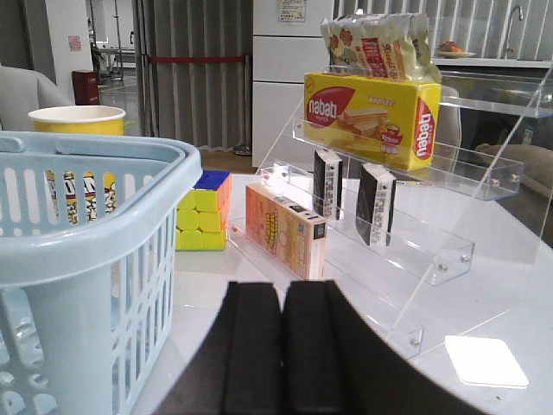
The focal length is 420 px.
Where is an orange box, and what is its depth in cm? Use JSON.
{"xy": [381, 120], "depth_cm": 47.7}
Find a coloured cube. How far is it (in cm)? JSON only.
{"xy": [202, 211], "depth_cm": 56.2}
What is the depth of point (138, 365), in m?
0.326
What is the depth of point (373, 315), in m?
0.458
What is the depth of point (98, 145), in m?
0.394
